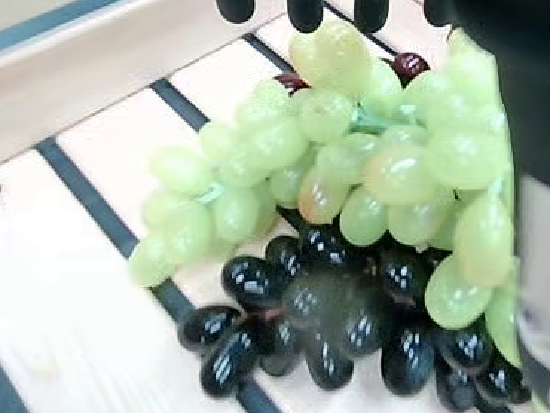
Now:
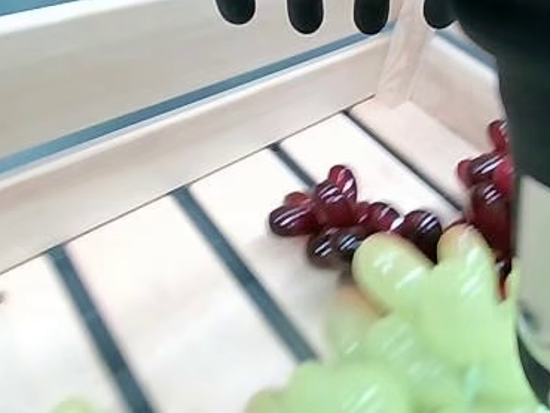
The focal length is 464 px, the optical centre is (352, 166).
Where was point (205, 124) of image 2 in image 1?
[179, 8]
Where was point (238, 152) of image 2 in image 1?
[216, 42]
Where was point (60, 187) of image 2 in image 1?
[40, 77]
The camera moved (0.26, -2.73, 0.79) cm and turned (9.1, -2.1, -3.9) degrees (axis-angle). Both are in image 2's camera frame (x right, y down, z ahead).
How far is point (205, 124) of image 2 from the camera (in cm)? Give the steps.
In image 1: (179, 8)
Lens distortion: small
Corrected for the turn = (179, 8) rotated by (-9.1, 2.1, 3.9) degrees = (213, 78)
Shift in y = 78 - 124 = -46 px
Pixels from centre = 78 - 166 = -88 px
Depth = (focal length * move down - pixels from centre * move ahead) / shift = (464 * (-2.73) - (-88) * 0.79) / (-46) = (-1266.72 - (-69.52)) / (-46) = -1197.2 / (-46) = 26.0 cm
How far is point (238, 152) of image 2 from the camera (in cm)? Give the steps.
In image 1: (216, 42)
Lens distortion: small
Corrected for the turn = (216, 42) rotated by (-9.1, 2.1, 3.9) degrees = (244, 111)
Shift in y = 111 - 152 = -41 px
Pixels from centre = 111 - 166 = -55 px
Depth = (focal length * move down - pixels from centre * move ahead) / shift = (464 * (-2.73) - (-55) * 0.79) / (-41) = (-1266.72 - (-43.45)) / (-41) = -1223.27 / (-41) = 29.8 cm
